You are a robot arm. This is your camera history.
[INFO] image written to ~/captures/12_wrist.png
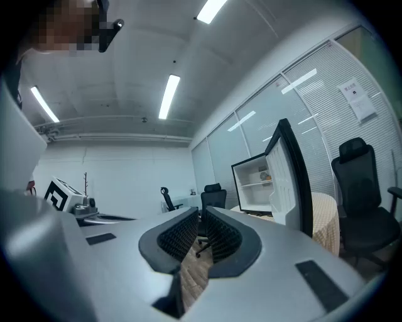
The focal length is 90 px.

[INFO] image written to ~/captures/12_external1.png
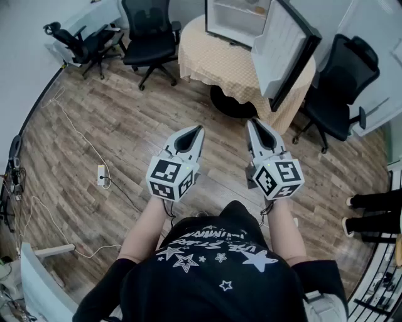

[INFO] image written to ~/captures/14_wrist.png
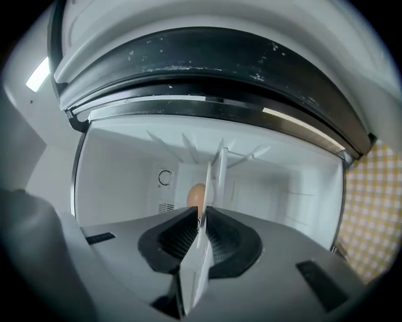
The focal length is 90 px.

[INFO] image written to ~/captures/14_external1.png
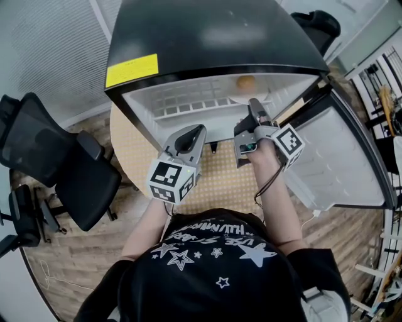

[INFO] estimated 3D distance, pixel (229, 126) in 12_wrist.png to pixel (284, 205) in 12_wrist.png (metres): 1.9
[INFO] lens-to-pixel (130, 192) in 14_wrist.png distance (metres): 0.2
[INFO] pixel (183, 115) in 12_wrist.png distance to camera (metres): 3.3
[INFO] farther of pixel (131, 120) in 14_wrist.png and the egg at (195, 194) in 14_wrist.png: egg at (195, 194) in 14_wrist.png
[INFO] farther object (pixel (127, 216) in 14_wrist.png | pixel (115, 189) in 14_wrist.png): pixel (127, 216) in 14_wrist.png
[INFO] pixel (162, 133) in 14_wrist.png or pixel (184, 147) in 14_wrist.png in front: pixel (162, 133) in 14_wrist.png
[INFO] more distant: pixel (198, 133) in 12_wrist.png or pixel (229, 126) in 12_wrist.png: pixel (198, 133) in 12_wrist.png
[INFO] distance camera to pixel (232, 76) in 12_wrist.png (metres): 1.7
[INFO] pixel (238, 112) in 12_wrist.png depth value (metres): 1.7
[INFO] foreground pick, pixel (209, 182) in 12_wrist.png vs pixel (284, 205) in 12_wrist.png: pixel (284, 205) in 12_wrist.png
